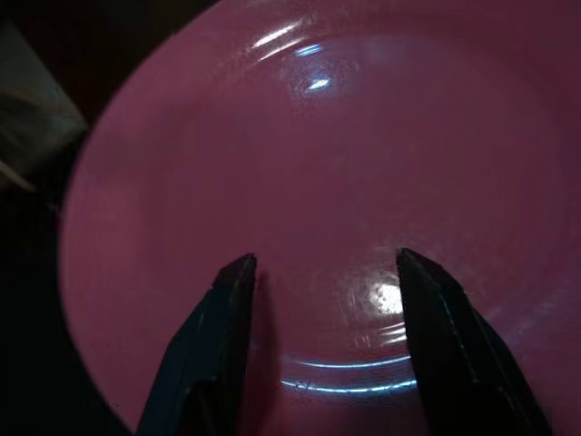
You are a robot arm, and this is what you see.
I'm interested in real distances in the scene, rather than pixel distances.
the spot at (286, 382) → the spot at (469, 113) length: 11 cm.
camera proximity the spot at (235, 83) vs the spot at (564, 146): The spot at (564, 146).
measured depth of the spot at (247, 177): 14 cm.
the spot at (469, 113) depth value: 13 cm.
